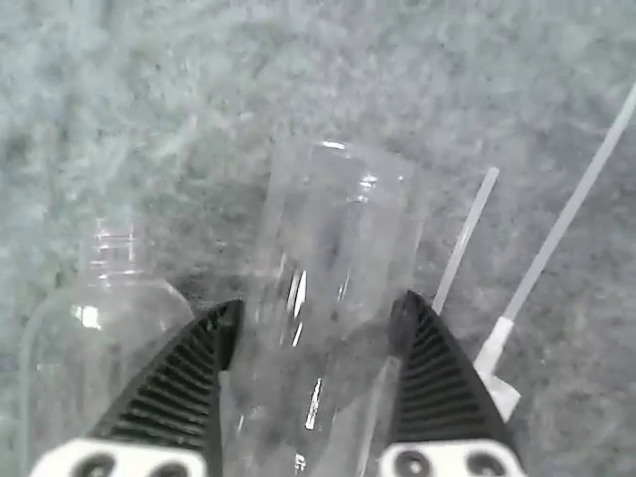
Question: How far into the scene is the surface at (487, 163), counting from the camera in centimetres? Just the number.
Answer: 14.2

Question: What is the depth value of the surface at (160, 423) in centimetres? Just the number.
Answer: 8.3

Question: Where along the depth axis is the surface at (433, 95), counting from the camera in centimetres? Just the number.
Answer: 14.3

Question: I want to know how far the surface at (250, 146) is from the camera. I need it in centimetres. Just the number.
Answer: 14.2

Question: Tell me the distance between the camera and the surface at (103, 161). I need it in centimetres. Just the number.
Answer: 14.3

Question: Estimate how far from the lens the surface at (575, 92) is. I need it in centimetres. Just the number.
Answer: 14.3

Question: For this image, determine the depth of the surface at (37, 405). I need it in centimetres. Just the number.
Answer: 13.8

